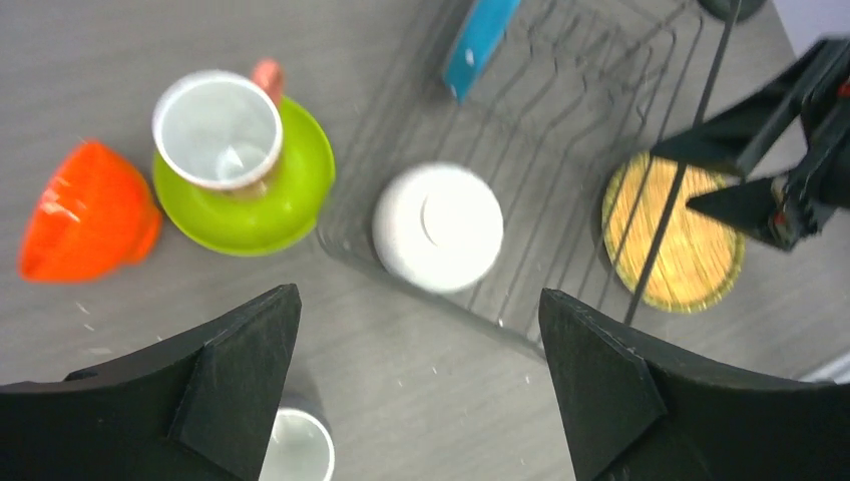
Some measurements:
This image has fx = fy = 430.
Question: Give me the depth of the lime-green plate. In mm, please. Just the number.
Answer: 399

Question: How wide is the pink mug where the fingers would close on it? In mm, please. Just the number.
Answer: 87

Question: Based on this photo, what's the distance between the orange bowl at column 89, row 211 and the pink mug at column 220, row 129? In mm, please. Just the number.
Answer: 104

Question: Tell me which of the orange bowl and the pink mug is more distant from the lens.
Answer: pink mug

